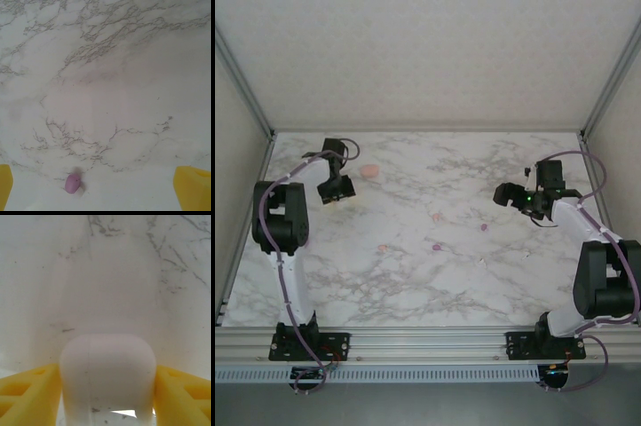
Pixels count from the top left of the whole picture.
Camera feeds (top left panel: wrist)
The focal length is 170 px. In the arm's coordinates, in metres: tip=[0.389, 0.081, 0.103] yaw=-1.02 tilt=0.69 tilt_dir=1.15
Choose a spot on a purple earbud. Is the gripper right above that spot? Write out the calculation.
Purple earbud: pixel (73, 183)
Where the gripper would land: (130, 150)
Error right in the image ≈ -0.063 m
Error up in the image ≈ -0.040 m
Image right, in the arm's axes = (cos(yaw), sin(yaw)) = (cos(-1.02), sin(-1.02)) = (0.523, -0.852)
Image up, in the arm's axes = (-sin(yaw), cos(yaw)) = (0.852, 0.523)
Move = error right × image right + error up × image up = -0.063 × (0.523, -0.852) + (-0.040) × (0.852, 0.523) = (-0.067, 0.033) m
Goal = tip + move = (0.389, 0.081) + (-0.067, 0.033) = (0.322, 0.114) m
Length of the move = √((-0.067)² + 0.033²) = 0.075 m
Lined up (within 0.02 m)? 0.075 ≥ 0.02, so no
